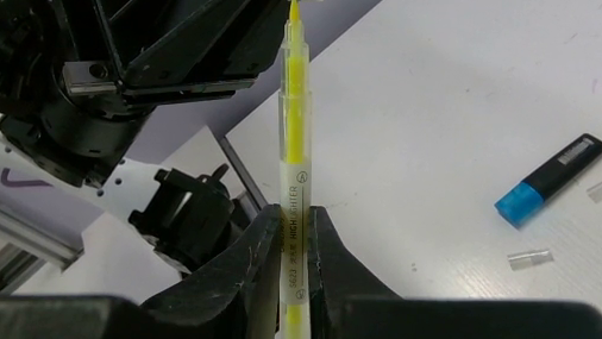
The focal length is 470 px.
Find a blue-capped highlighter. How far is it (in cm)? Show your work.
Pixel: (522, 202)
Endpoints: (504, 218), (595, 138)
Apparent span = √((595 - 504)² + (218 - 138)²) = 121 px
Actual span ≈ 10.6 cm
Distance from the camera = focal length × actual span / apparent span = 470 × 10.6 / 121 = 41.2 cm
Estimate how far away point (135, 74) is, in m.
0.158
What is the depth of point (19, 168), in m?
0.455
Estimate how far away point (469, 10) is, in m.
0.609
